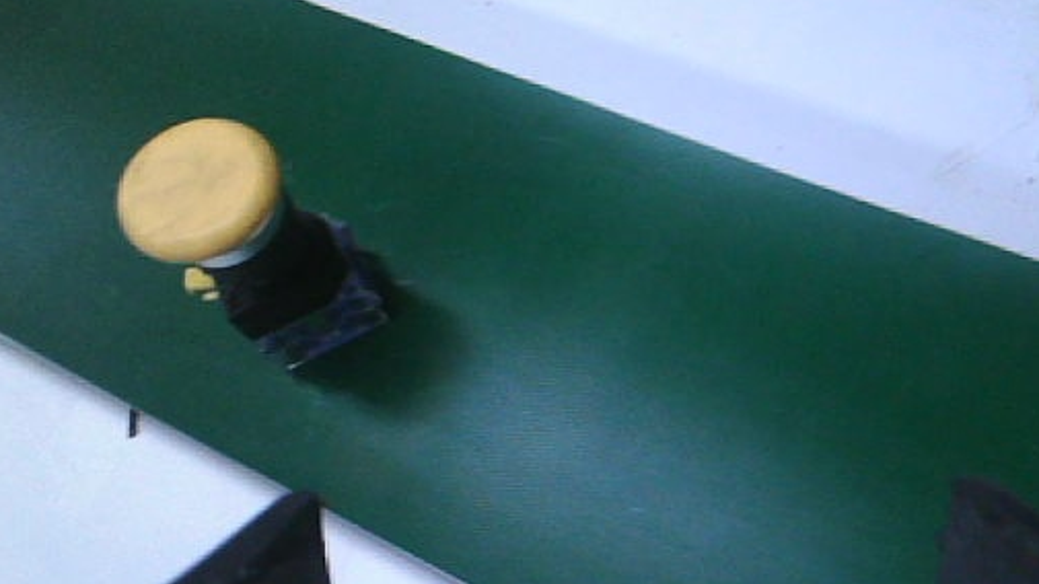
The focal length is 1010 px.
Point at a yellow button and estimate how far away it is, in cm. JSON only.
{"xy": [200, 188], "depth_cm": 23.8}
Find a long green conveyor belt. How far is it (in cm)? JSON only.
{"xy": [675, 393], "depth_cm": 27.8}
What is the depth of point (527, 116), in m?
0.322
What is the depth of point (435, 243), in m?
0.307
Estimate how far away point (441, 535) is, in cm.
26.9
